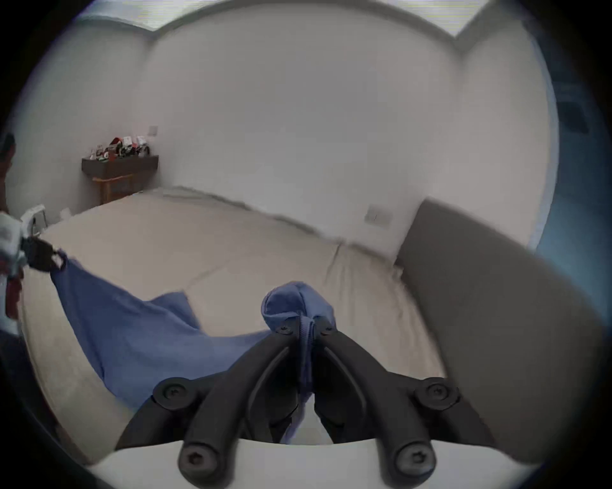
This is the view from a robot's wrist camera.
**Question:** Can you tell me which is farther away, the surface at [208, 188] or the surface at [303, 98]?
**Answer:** surface at [208, 188]

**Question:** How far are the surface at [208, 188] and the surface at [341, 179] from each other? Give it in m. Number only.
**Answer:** 1.03

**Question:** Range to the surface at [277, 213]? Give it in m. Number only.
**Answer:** 1.28

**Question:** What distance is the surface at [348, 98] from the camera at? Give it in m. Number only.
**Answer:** 0.91

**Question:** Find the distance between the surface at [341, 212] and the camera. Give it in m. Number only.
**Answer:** 1.21

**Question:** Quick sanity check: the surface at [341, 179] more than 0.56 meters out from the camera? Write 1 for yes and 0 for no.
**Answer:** 1

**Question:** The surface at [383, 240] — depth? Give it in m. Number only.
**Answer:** 1.23

